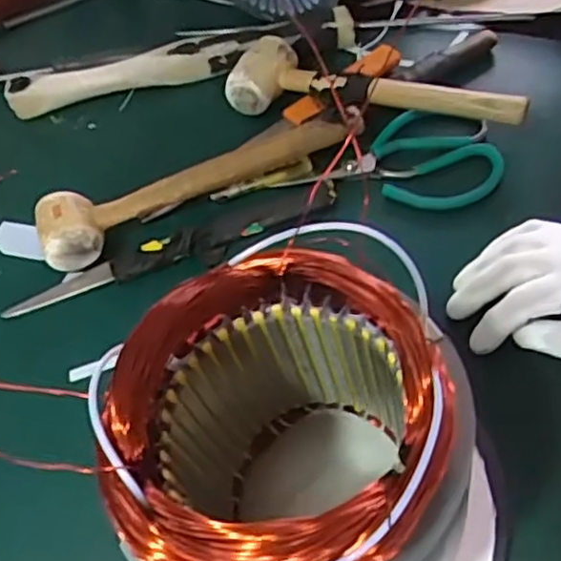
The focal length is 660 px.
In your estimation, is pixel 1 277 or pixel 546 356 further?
pixel 1 277

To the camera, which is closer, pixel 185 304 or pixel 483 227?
pixel 185 304

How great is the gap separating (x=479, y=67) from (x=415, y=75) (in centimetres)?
6.3

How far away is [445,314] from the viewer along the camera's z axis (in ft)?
1.51

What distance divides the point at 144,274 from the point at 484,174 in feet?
0.91

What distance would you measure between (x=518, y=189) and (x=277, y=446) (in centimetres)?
27.4

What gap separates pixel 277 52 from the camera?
0.61m

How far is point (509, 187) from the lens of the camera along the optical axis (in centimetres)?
50.9

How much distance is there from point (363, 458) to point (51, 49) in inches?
24.16

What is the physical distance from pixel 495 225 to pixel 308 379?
211 millimetres

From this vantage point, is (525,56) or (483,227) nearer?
(483,227)

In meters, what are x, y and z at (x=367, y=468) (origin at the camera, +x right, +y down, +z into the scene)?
(0.054, 0.115, 0.405)

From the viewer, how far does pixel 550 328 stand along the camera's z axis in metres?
0.41

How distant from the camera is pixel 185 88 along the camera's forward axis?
2.177 feet

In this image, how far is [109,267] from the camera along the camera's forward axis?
0.54m

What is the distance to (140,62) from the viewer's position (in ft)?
2.10

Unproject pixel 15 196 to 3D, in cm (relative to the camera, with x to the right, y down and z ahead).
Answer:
(-23.3, -7.6, 62.1)

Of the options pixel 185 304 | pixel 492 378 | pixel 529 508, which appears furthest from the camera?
pixel 492 378

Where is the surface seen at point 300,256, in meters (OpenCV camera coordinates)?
(0.009, -0.011, 0.296)

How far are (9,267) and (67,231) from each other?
0.256 feet

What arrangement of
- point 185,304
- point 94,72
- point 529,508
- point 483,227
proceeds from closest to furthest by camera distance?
point 185,304 → point 529,508 → point 483,227 → point 94,72

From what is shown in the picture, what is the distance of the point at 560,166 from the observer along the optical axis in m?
0.52

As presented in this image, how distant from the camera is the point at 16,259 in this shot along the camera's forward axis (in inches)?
22.33
